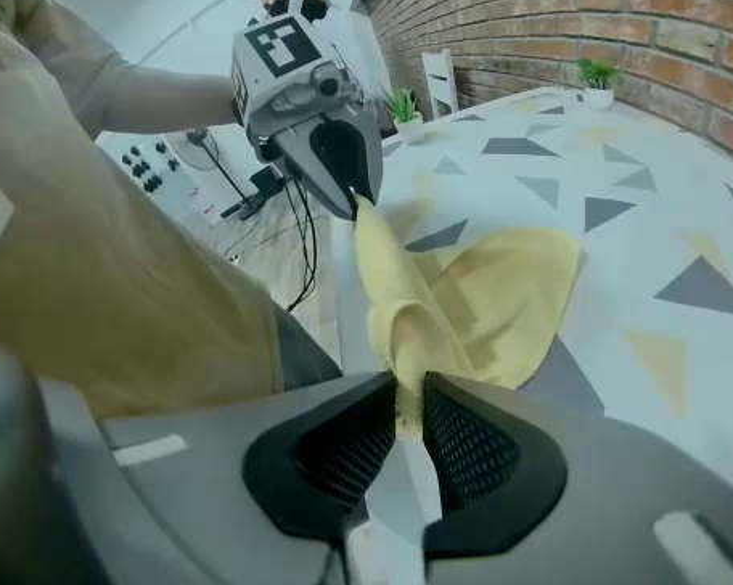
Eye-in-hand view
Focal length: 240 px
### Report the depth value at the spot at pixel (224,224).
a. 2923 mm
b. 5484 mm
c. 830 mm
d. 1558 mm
a. 2923 mm

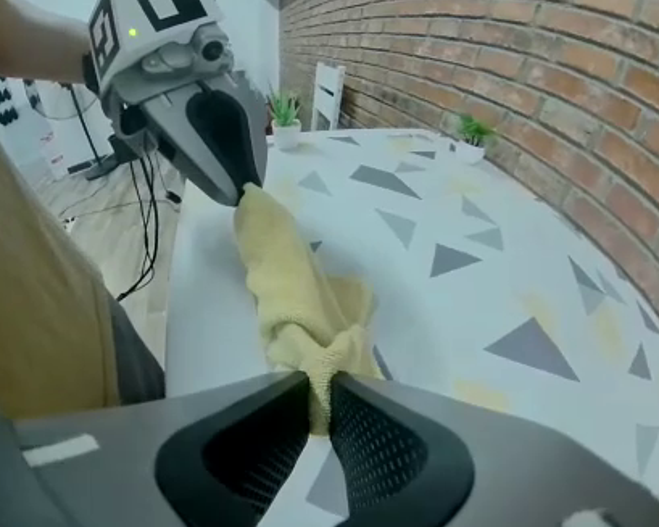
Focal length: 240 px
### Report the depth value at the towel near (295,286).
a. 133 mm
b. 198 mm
a. 133 mm

